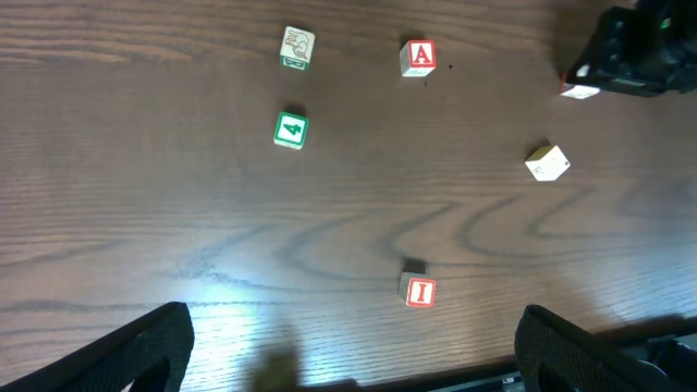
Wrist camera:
Input: Need depth of the spot at (634,351) from the camera. Give it in cm. Number only.
Output: 44.2
Input: what's the real distance the spot at (100,344) to the spot at (212,357)
Give it in cm. Number only.
Output: 34.9
Input: Find the depth of the spot at (222,250). Give it in cm. Number only.
Output: 37.4
